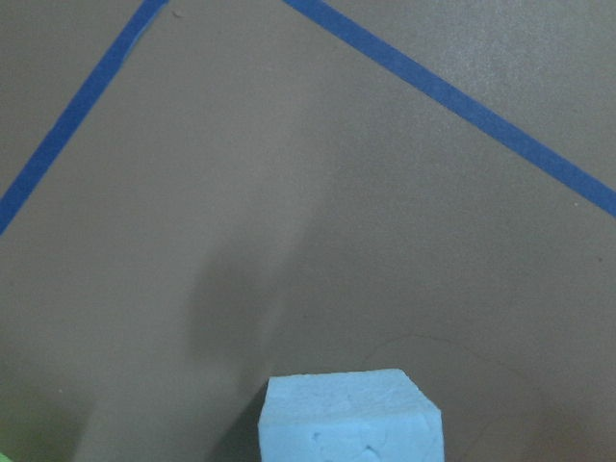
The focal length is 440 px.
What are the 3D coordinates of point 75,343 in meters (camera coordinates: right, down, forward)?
(-0.104, 0.051, 0.199)

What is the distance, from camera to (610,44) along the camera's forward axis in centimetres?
20.7

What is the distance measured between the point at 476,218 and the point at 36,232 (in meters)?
0.201

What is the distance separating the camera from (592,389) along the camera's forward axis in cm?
20.0

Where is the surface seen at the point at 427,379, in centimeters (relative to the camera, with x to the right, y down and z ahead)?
(5.4, 6.8, 20.0)

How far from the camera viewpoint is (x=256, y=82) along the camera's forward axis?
20.5cm

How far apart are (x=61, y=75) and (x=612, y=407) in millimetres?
294

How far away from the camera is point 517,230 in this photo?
20.3 centimetres

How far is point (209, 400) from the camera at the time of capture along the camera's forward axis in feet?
0.650

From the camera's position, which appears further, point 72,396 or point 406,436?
point 72,396

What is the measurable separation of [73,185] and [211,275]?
0.247 ft

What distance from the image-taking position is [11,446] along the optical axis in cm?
19.6

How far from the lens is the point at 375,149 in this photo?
0.204 metres

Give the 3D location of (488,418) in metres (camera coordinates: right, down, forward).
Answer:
(0.081, 0.085, 0.199)

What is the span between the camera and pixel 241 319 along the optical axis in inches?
7.88

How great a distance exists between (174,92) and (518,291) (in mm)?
182

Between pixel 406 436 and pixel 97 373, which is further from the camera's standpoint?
pixel 97 373

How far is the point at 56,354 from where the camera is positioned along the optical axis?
0.651 feet

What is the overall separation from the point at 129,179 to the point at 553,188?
0.195 meters

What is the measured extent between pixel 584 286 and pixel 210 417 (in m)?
0.179

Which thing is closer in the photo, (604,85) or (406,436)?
(406,436)
